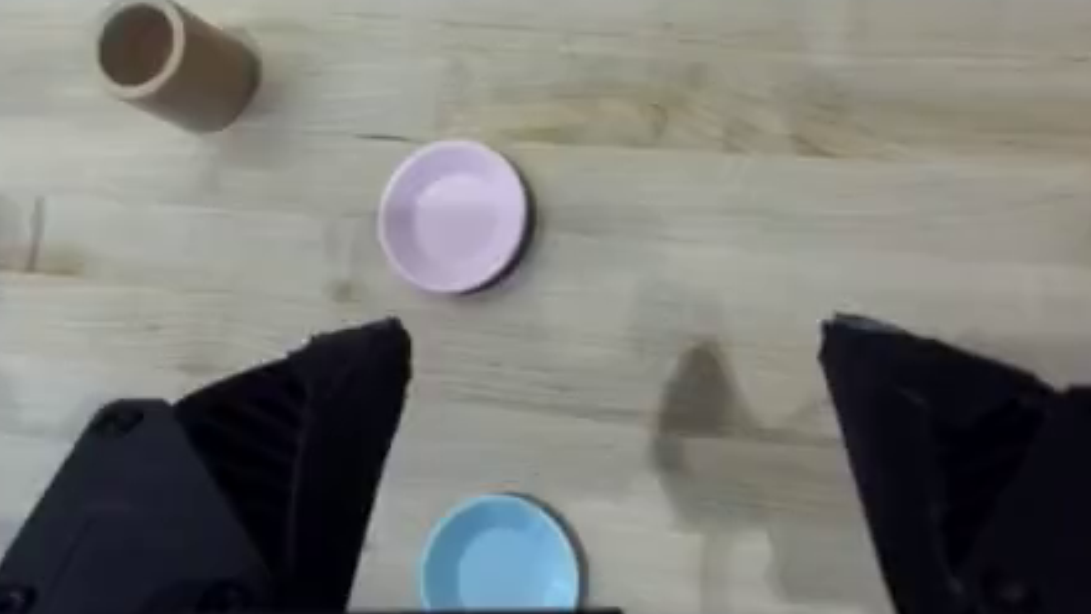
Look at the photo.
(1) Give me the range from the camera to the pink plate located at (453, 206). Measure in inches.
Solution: From where the picture was taken, the pink plate located at (453, 206) is about 18.4 in away.
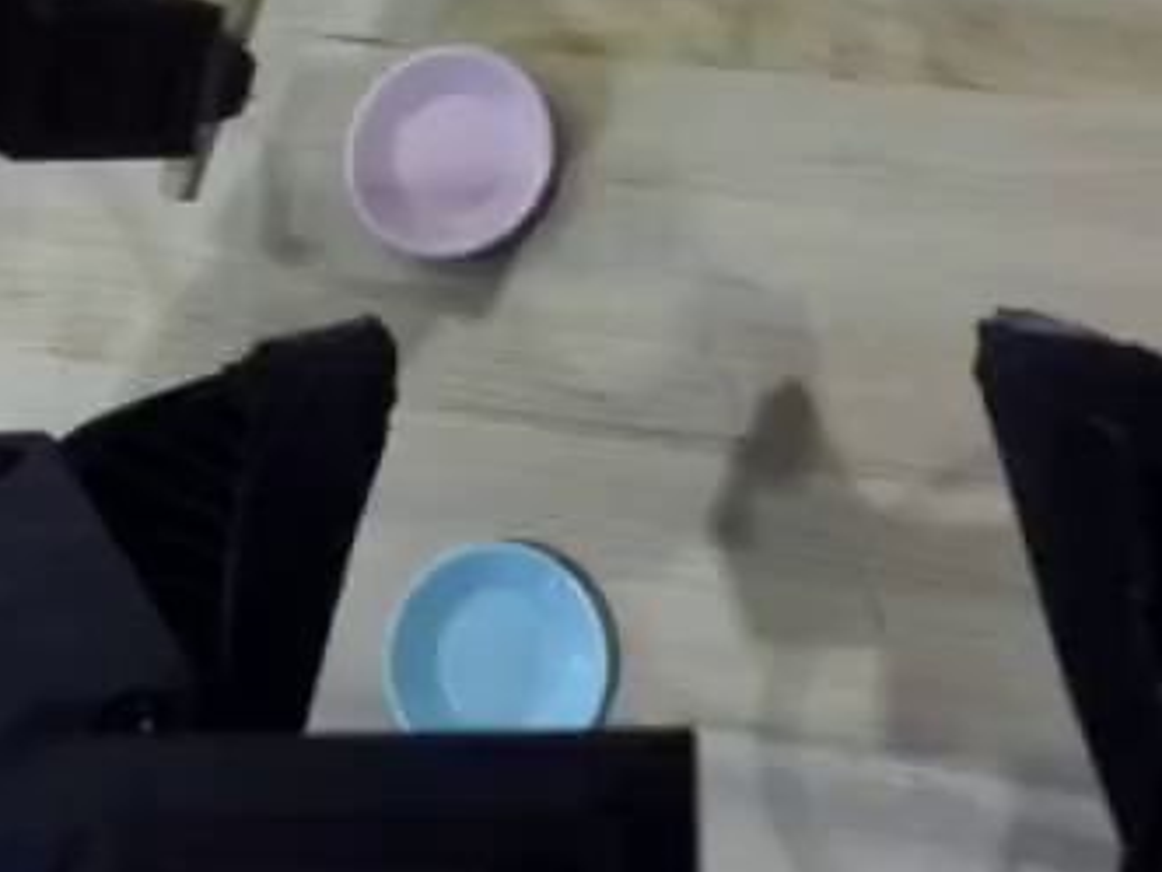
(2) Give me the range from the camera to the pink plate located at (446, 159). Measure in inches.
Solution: From where the picture was taken, the pink plate located at (446, 159) is about 18.6 in away.
